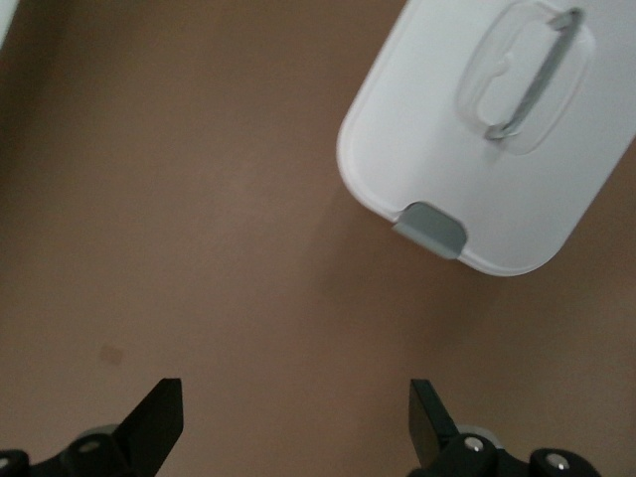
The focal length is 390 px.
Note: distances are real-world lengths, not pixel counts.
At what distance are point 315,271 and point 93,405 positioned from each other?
32.0 cm

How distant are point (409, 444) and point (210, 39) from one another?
540 mm

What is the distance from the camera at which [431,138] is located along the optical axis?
0.310 metres

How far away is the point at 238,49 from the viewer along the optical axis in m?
0.413

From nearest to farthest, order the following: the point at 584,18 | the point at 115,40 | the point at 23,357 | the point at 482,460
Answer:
the point at 482,460 → the point at 584,18 → the point at 115,40 → the point at 23,357

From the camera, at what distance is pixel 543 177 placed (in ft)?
1.085

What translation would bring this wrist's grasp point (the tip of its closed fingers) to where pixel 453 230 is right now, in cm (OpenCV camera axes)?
(12.1, -7.3, 15.6)

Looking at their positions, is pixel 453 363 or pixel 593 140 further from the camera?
pixel 453 363

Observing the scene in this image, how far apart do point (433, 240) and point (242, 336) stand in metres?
0.263

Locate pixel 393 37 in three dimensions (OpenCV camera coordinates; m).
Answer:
(0.055, -0.158, 0.294)

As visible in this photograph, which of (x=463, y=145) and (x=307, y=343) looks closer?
(x=463, y=145)

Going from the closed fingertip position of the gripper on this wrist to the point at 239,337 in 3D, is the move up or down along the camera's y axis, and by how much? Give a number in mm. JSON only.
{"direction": "down", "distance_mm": 51}

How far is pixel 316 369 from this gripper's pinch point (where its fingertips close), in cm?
32.2

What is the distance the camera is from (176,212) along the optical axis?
436mm

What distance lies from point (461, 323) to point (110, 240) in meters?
0.426

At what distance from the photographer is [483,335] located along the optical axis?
1.554 ft

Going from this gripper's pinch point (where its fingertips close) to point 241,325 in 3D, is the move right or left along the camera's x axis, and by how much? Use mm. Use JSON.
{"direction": "left", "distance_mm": 84}

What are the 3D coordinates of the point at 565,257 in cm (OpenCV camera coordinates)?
(29.6, 1.8, 46.2)

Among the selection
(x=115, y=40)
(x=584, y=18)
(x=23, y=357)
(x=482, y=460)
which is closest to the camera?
(x=482, y=460)

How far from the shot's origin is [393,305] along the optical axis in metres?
0.464

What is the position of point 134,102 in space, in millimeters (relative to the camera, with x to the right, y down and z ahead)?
(-203, -153, 417)

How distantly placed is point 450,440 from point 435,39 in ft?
0.951

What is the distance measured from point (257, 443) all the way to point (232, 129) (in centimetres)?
38.5

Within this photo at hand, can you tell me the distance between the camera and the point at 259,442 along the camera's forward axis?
486 millimetres

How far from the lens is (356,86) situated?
42.2 cm

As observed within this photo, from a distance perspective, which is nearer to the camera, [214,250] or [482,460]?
[482,460]

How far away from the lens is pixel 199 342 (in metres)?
0.461
